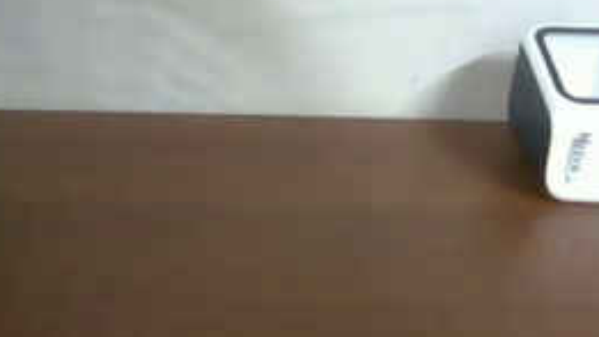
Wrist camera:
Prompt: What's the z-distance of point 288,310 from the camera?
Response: Maybe 400 millimeters.

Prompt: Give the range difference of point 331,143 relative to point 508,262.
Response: It's 136 millimeters deeper.

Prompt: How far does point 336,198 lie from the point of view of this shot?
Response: It's 515 millimeters away.

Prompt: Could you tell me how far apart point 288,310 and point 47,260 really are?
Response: 146 millimeters

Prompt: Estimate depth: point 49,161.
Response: It's roughly 536 millimeters from the lens.

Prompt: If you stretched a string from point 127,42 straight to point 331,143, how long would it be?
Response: About 186 millimeters, straight-line.

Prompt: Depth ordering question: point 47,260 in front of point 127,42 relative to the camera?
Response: Yes.

